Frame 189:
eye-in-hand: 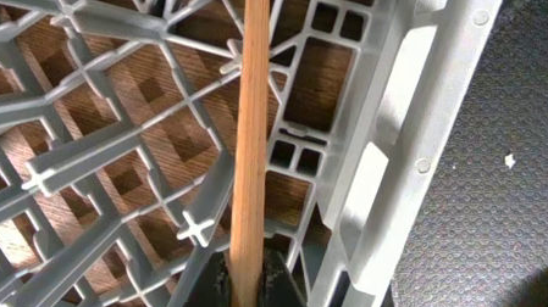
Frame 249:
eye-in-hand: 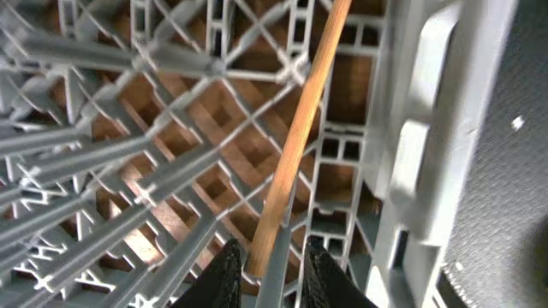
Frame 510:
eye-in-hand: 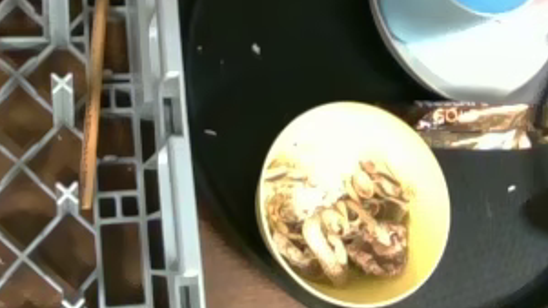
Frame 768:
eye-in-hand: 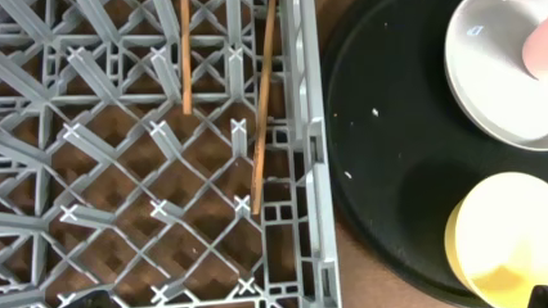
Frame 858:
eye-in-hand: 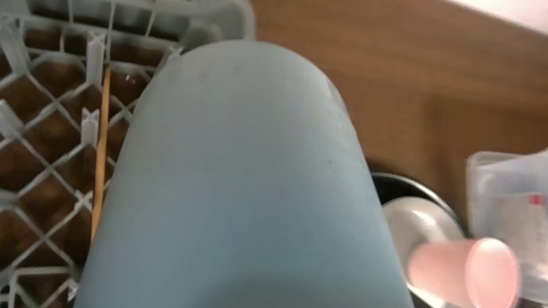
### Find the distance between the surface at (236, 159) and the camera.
0.072 meters

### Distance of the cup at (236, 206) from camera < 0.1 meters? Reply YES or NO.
YES

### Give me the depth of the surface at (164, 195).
0.068 meters

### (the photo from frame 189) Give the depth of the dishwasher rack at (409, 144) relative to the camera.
0.107 meters

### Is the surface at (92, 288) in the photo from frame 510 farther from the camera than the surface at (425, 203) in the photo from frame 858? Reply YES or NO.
NO

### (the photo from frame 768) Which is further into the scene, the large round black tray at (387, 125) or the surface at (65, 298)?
The large round black tray at (387, 125)

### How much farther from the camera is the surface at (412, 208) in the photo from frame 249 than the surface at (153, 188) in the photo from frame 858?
0.030 meters

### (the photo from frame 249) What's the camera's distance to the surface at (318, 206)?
0.179 meters

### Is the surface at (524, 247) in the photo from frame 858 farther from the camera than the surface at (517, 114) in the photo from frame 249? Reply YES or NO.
YES

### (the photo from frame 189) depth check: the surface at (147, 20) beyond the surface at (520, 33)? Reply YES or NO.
NO

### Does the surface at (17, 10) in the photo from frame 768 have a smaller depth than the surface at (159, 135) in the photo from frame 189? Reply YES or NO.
NO

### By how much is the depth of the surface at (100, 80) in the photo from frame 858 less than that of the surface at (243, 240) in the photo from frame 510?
0.070 meters

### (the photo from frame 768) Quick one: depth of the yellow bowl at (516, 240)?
0.368 meters

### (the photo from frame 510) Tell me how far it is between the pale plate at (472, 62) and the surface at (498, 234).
0.124 meters

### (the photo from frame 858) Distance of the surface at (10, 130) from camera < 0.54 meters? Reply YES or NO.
YES

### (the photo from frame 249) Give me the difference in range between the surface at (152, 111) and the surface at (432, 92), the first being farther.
0.105 meters

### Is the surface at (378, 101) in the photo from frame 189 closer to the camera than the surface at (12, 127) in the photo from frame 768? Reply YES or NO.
YES

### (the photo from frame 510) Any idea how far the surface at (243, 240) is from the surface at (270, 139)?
0.072 meters

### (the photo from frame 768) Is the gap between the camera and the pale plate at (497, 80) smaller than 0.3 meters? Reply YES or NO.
NO

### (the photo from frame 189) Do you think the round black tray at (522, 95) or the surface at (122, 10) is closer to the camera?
The surface at (122, 10)

